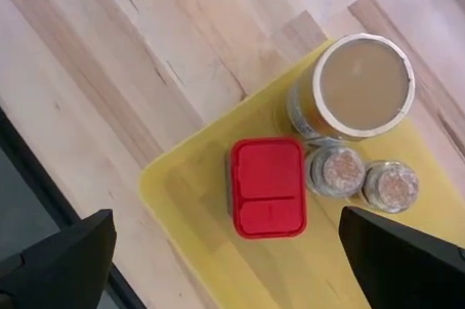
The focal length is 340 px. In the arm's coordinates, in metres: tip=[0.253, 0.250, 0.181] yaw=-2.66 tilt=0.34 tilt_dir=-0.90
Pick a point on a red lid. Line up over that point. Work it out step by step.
Red lid: pixel (266, 170)
Spot straight below the gripper: (232, 195)
Offset right in the picture ~ 0.022 m
Offset up in the picture ~ 0.017 m
Picture right, in the arm's axes = (cos(yaw), sin(yaw)) = (cos(-2.66), sin(-2.66)) = (-0.886, -0.463)
Picture up, in the arm's axes = (-sin(yaw), cos(yaw)) = (0.463, -0.886)
Move = offset right * picture right + offset up * picture up = 0.022 * (-0.886, -0.463) + 0.017 * (0.463, -0.886) = (-0.012, -0.025) m
New position = tip + move = (0.253, 0.250) + (-0.012, -0.025) = (0.241, 0.225) m
Length of the move = sqrt((-0.012)**2 + (-0.025)**2) = 0.028 m
Already lined up (within 0.02 m)? 0.028 >= 0.02, so no
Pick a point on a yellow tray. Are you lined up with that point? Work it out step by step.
Yellow tray: pixel (281, 283)
Spot straight below the gripper: (232, 195)
Offset right in the picture ~ 0.045 m
Offset up in the picture ~ -0.087 m
Picture right, in the arm's axes = (cos(yaw), sin(yaw)) = (cos(-2.66), sin(-2.66)) = (-0.886, -0.463)
Picture up, in the arm's axes = (-sin(yaw), cos(yaw)) = (0.463, -0.886)
Move = offset right * picture right + offset up * picture up = 0.045 * (-0.886, -0.463) + (-0.087) * (0.463, -0.886) = (-0.080, 0.056) m
New position = tip + move = (0.253, 0.250) + (-0.080, 0.056) = (0.173, 0.306) m
Length of the move = sqrt((-0.080)**2 + 0.056**2) = 0.098 m
Lined up (within 0.02 m)? 0.098 >= 0.02, so no
